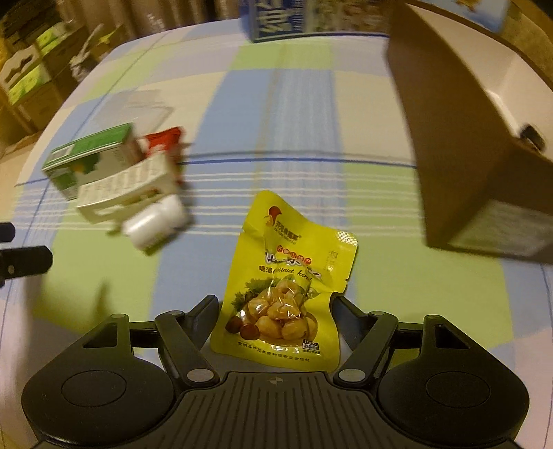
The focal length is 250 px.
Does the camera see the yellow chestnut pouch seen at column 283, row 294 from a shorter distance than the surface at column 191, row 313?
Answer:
no
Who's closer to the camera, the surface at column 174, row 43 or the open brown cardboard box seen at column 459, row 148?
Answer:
Going with the open brown cardboard box seen at column 459, row 148.
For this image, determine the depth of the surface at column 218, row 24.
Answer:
About 0.409 m from the camera.
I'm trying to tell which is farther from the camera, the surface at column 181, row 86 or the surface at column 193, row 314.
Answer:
The surface at column 181, row 86 is farther.
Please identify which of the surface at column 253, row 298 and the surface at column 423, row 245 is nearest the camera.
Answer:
It looks like the surface at column 253, row 298 is nearer.
